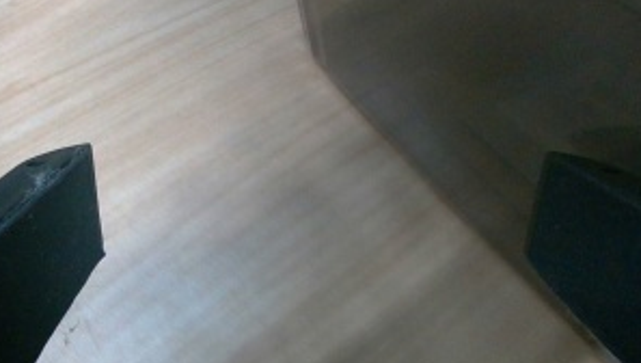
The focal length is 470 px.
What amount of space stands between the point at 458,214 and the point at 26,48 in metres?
0.196

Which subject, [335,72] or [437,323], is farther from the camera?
[335,72]

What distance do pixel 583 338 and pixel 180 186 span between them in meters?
0.132

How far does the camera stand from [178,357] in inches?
5.47

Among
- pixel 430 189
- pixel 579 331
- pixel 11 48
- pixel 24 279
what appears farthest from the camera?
pixel 11 48

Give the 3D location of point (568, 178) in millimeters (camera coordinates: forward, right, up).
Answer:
(84, 42, 1)

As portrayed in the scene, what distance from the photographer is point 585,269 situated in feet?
0.274

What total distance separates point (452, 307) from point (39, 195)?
11.7 cm

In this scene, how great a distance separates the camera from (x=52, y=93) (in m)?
0.185

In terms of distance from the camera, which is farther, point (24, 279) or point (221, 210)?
point (221, 210)

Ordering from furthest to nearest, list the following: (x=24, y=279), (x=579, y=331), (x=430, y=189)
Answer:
(x=430, y=189)
(x=579, y=331)
(x=24, y=279)

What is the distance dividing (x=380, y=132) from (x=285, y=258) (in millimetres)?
57

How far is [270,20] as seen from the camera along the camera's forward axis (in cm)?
20.1

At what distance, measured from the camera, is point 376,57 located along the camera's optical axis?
14.4cm

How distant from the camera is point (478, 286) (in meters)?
0.149

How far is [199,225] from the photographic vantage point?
0.158m

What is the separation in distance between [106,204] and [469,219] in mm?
124

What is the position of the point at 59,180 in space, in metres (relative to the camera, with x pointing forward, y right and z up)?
(0.075, -0.044, 0.000)

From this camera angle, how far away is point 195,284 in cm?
14.9

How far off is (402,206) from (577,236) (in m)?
0.078

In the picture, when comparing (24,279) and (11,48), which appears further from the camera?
(11,48)

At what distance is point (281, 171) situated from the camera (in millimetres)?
167

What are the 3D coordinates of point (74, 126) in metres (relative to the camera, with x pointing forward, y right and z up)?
(0.177, -0.099, 0.022)
